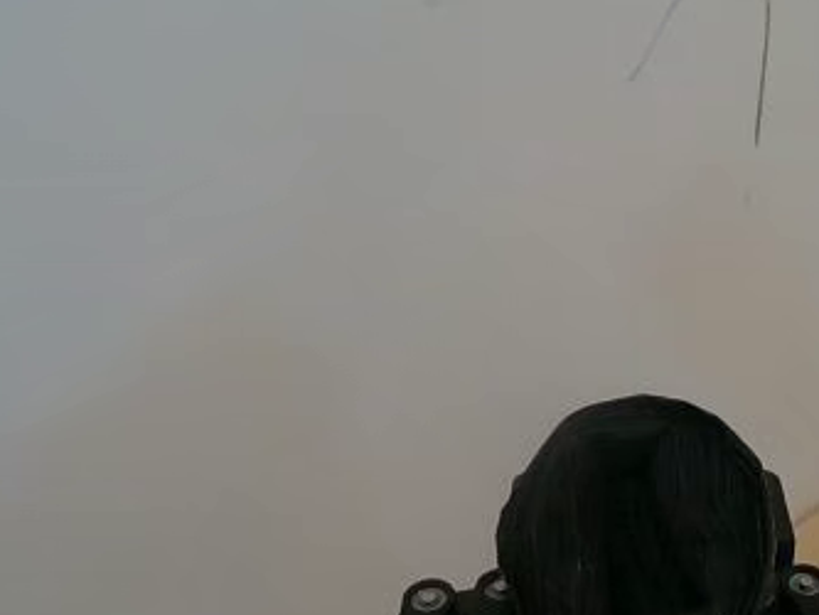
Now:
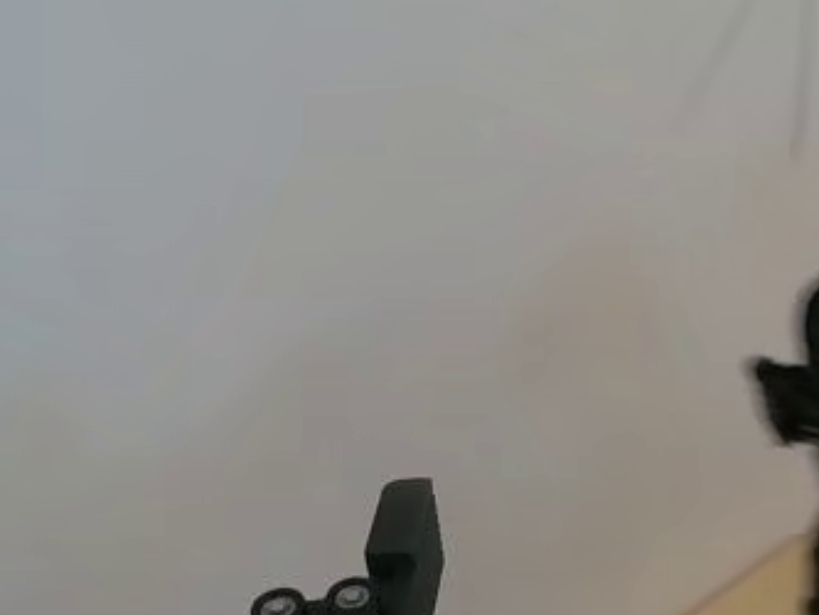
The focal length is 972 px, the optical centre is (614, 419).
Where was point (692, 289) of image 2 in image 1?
[637, 283]
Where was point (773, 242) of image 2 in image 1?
[729, 230]
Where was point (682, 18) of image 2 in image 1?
out of view
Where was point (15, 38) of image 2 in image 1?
out of view
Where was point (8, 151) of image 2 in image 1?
out of view
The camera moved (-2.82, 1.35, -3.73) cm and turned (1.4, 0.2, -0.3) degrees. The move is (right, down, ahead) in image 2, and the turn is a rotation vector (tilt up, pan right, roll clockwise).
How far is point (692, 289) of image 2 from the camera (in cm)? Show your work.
Match in image 1: (637, 283)
Lens distortion: small
Corrected for the turn = (637, 283) rotated by (-1.4, -0.2, 0.3) degrees = (634, 307)
Disparity in x = 634 - 692 = -58 px
Pixels from centre = 634 - 614 = 20 px
Depth = (focal length · move right - pixels from centre · move ahead) / disparity = (972 · (-2.82) - 20 · (-3.73)) / (-58) = (-2741.04 - (-74.6)) / (-58) = -2666.44 / (-58) = 46.0 cm
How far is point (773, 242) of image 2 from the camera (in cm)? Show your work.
Match in image 1: (729, 230)
Lens distortion: small
Corrected for the turn = (729, 230) rotated by (-1.4, -0.2, 0.3) degrees = (726, 255)
Disparity in x = 726 - 773 = -47 px
Pixels from centre = 726 - 614 = 112 px
Depth = (focal length · move right - pixels from centre · move ahead) / disparity = (972 · (-2.82) - 112 · (-3.73)) / (-47) = (-2741.04 - (-417.76)) / (-47) = -2323.28 / (-47) = 49.4 cm
